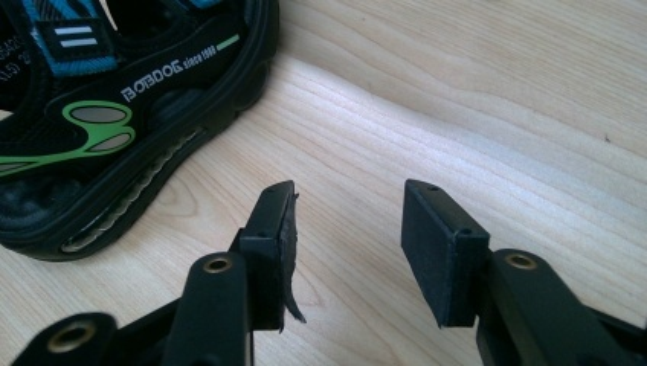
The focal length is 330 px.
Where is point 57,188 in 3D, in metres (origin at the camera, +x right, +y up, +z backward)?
(-0.116, -0.002, -0.144)

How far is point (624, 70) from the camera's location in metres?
0.154

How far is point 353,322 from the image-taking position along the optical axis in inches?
5.60

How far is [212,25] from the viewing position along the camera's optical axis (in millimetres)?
141

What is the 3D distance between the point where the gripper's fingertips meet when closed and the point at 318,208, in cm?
4.8

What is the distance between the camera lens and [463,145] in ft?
0.513

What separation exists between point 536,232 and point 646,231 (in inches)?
1.62

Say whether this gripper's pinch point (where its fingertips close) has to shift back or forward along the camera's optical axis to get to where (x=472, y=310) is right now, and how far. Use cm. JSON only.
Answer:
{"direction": "back", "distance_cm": 3.9}

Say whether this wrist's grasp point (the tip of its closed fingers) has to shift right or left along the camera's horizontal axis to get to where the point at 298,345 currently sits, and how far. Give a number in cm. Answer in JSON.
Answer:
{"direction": "left", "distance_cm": 1.9}

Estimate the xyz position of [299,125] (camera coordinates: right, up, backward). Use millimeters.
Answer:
(-12, 29, -172)

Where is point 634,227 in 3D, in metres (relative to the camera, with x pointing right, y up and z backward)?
(0.128, -0.019, -0.136)

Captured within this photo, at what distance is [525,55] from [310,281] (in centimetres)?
15.2

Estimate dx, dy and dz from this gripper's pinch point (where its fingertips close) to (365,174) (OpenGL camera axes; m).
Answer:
(0.012, 0.010, -0.047)

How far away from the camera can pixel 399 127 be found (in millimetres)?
163

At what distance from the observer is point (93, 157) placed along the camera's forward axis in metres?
0.137

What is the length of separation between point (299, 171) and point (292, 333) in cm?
7.4

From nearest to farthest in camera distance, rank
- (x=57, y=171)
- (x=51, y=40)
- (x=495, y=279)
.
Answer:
(x=495, y=279)
(x=51, y=40)
(x=57, y=171)

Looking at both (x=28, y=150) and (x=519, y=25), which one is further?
(x=519, y=25)

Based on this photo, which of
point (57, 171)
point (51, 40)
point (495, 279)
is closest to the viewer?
point (495, 279)

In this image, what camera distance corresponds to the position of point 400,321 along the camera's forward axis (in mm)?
140

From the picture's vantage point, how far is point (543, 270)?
6.4cm

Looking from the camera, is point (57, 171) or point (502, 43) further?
point (502, 43)

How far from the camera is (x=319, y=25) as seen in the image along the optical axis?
18.8 centimetres

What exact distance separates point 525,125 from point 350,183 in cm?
8.6

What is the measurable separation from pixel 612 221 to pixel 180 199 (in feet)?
0.646

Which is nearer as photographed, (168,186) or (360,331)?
(360,331)
